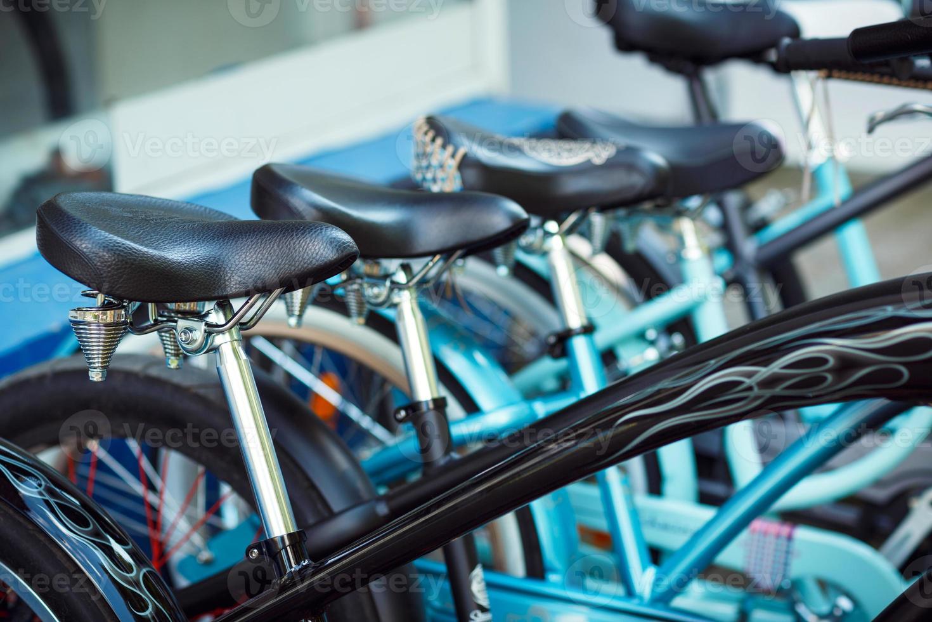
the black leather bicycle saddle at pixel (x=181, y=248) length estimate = 250 mm.
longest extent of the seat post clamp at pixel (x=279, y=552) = 51 mm.
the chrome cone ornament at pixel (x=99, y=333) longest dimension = 67 mm.
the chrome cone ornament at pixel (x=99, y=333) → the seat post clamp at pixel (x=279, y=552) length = 240 mm.
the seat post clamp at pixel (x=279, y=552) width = 34 mm.
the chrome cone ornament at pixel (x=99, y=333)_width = 42 mm.
